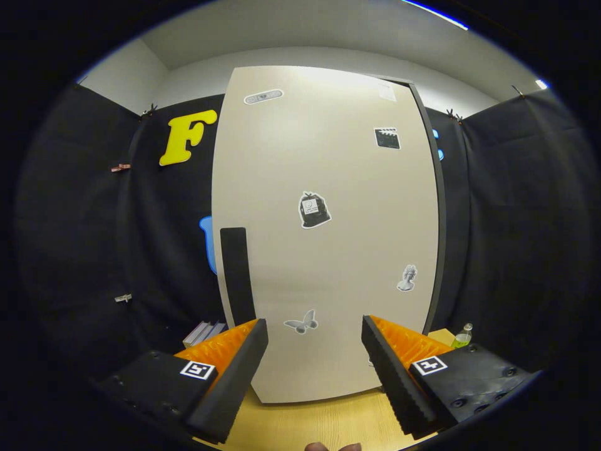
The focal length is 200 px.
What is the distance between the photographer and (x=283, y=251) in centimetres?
27.7

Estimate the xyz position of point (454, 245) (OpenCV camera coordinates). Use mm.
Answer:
(783, 111, 828)

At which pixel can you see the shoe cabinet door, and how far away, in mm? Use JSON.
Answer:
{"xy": [327, 238], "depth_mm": 281}

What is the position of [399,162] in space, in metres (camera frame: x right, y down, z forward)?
(0.156, -0.117, 0.286)

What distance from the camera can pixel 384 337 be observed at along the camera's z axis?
0.345 feet

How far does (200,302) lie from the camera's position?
28.30 inches

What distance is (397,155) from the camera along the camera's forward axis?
11.26 inches

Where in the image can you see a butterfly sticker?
(302, 323)

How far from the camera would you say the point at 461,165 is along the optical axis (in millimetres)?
813

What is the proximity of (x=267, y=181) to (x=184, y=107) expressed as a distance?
101.1 cm

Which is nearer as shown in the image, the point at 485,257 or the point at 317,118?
the point at 317,118

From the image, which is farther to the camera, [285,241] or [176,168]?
[176,168]

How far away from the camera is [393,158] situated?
0.938 feet

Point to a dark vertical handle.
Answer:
(236, 275)

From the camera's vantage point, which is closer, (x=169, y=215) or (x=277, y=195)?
(x=277, y=195)

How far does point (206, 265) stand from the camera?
2.420 feet

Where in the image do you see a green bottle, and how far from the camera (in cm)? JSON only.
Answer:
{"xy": [461, 337], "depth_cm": 39.7}

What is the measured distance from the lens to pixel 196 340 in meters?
0.400

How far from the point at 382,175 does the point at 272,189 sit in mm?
165

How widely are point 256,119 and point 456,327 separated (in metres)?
1.394

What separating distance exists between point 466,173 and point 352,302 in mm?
1076
